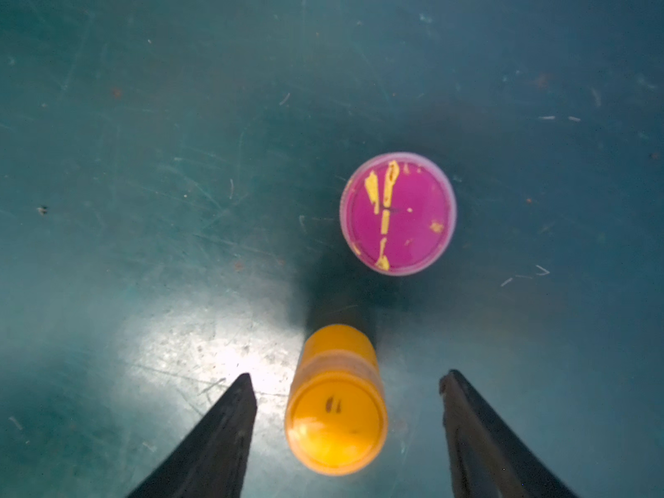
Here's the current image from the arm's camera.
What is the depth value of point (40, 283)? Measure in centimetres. Approximately 12.1 centimeters.
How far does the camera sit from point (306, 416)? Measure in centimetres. Approximately 8.9 centimeters.
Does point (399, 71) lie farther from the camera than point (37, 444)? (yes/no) No.
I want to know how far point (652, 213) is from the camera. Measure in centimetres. Approximately 11.2 centimeters.
